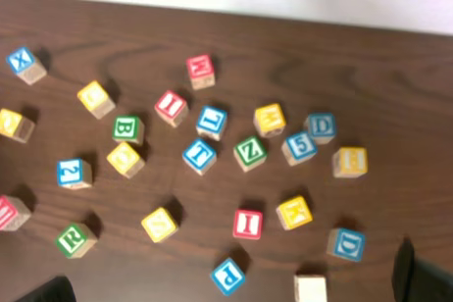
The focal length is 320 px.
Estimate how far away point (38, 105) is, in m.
0.43
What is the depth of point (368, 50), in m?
0.44
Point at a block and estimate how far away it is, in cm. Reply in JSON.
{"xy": [8, 214], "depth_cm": 37.2}
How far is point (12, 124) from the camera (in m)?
0.39
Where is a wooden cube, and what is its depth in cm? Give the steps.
Pixel: (125, 161)
Opposite edges: (114, 149), (137, 172)
Span in pixels = √((137 − 114)² + (172 − 149)²) = 33 px
Actual span ≈ 3.9 cm
Distance from the camera = focal length × actual span ÷ span in pixels = 320 × 3.9 ÷ 33 = 37.8 cm
